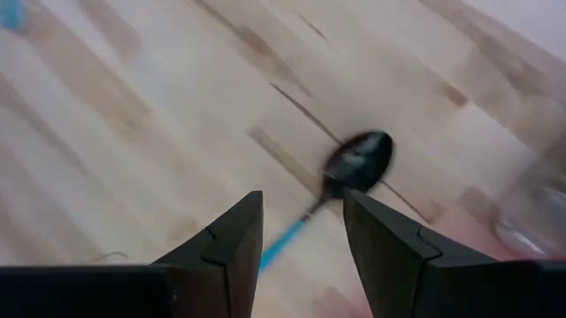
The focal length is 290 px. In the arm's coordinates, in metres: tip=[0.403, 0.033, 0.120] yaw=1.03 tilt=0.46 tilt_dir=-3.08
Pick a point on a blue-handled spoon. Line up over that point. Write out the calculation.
Blue-handled spoon: at (348, 172)
Where the gripper would land: (336, 183)
Error right in the image ≈ 0.010 m
Error up in the image ≈ 0.008 m
Image right, in the arm's axes = (cos(yaw), sin(yaw)) = (cos(1.03), sin(1.03)) = (0.515, 0.857)
Image up, in the arm's axes = (-sin(yaw), cos(yaw)) = (-0.857, 0.515)
Move = error right * image right + error up * image up = 0.010 * (0.515, 0.857) + 0.008 * (-0.857, 0.515) = (-0.002, 0.013) m
Target = tip + move = (0.403, 0.033) + (-0.002, 0.013) = (0.401, 0.046) m
Length of the move = sqrt((-0.002)^2 + 0.013^2) = 0.013 m
Lined up to begin with (within 0.02 m)? 0.013 < 0.02, so yes
